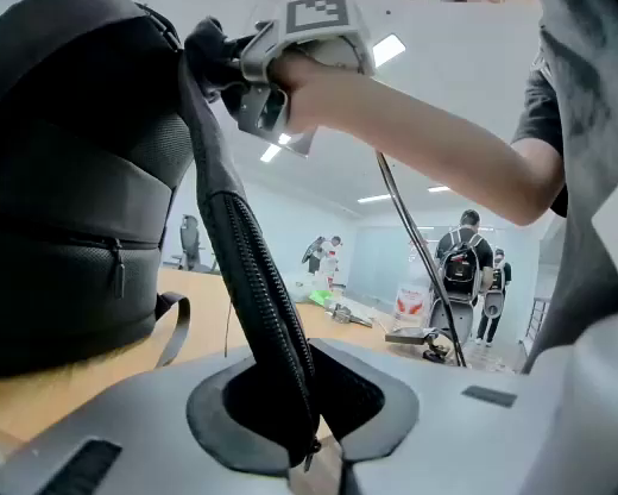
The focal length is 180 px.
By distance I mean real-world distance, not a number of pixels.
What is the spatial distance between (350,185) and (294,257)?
3.034 metres

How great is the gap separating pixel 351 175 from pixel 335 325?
5433 mm

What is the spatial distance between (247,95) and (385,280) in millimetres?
5761

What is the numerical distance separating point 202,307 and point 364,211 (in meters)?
6.506

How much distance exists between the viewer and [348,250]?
20.999ft

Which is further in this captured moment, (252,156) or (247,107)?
(252,156)

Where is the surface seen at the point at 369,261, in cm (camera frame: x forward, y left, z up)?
(582.4, -199.0, -44.7)

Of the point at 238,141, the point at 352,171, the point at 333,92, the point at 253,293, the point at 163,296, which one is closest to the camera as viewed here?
the point at 253,293

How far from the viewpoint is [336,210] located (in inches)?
241.96

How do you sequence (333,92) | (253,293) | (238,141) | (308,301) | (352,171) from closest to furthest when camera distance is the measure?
1. (253,293)
2. (333,92)
3. (308,301)
4. (238,141)
5. (352,171)

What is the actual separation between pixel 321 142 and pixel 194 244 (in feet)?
11.675

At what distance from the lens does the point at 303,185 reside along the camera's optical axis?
529.7 cm

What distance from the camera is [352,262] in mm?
6339

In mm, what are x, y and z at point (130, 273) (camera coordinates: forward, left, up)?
(150, 204, -29)

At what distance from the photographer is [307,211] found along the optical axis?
5501 millimetres

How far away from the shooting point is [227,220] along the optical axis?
0.063 meters

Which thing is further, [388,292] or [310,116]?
[388,292]

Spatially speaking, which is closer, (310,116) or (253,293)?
(253,293)

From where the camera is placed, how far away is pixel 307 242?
5.482 meters

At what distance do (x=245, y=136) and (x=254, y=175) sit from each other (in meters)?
1.077

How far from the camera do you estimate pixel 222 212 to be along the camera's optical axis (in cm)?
6.3

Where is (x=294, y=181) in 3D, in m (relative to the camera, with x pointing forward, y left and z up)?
(5.138, 0.426, 1.960)

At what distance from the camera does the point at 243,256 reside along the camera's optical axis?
6.2 centimetres
